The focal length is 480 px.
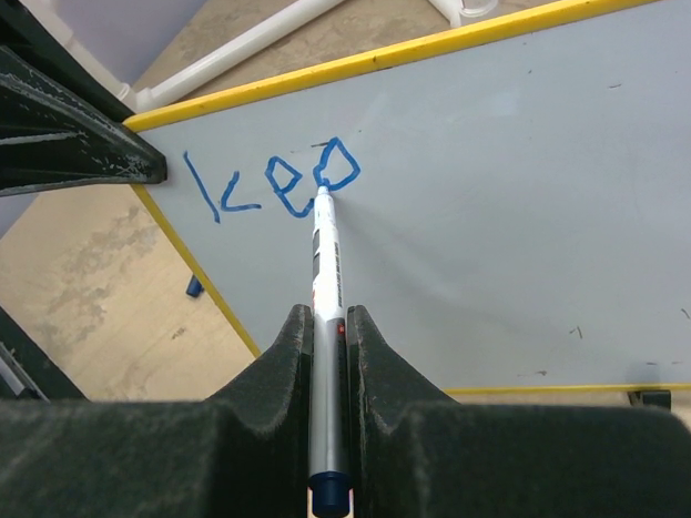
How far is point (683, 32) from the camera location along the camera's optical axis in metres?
0.138

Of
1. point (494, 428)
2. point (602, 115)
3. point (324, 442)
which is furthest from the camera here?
point (602, 115)

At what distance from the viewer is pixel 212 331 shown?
40.6 centimetres

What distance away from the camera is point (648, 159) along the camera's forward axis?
0.547 feet

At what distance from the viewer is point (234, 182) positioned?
0.677 ft

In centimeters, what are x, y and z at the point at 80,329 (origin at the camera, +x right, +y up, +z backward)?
(-26.0, -6.9, -46.3)

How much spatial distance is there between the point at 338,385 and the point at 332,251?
0.217 ft

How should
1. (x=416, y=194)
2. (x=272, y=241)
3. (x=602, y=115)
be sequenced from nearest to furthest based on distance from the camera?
1. (x=602, y=115)
2. (x=416, y=194)
3. (x=272, y=241)

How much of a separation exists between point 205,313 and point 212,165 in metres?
0.241

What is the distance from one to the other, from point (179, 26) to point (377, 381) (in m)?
0.752

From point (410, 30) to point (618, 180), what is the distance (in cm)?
38.9

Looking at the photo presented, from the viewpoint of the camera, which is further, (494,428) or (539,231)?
(539,231)

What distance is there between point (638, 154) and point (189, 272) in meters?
0.377

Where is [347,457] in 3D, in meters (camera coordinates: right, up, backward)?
(0.000, -0.039, -0.095)

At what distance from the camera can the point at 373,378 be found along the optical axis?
0.299ft

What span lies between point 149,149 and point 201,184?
0.025 m

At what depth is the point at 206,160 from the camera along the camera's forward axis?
0.201 m

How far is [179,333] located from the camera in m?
0.417

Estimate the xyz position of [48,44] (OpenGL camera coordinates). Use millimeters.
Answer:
(-117, 84, -186)

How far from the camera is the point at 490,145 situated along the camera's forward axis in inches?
6.81

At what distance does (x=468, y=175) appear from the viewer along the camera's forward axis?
184 millimetres

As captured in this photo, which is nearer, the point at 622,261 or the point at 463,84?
the point at 463,84

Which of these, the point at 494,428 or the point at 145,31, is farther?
the point at 145,31
